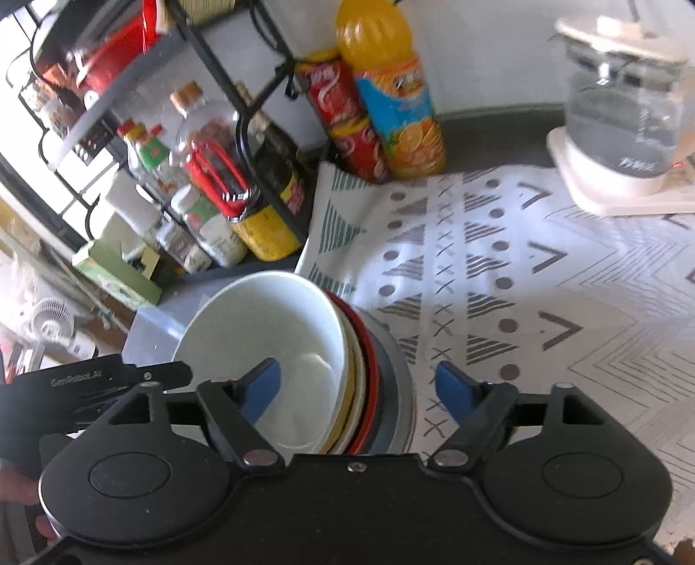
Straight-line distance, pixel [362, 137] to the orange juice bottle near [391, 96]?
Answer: The real-world distance between pixel [362, 137] and the orange juice bottle near [391, 96] is approximately 8.4 cm.
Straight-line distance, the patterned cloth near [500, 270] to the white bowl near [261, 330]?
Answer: The real-world distance between the patterned cloth near [500, 270] and the white bowl near [261, 330] is approximately 22.5 cm.
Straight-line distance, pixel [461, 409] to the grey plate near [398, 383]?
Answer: The real-world distance between pixel [461, 409] and the grey plate near [398, 383] is approximately 12.6 cm.
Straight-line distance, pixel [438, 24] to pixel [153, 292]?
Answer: The real-world distance between pixel [438, 24] and pixel [153, 292] is approximately 59.2 cm.
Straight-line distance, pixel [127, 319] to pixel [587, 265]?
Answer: The real-world distance between pixel [127, 319] and pixel [587, 265] is approximately 151.9 cm.
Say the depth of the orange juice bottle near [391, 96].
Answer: Looking through the camera, the orange juice bottle near [391, 96] is about 30.4 cm away.
